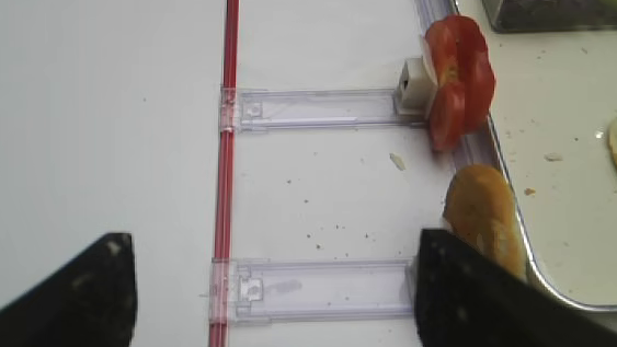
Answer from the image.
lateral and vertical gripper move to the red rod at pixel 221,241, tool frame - left 3.3 centimeters and down 11.8 centimeters
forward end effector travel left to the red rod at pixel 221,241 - 20.2 centimeters
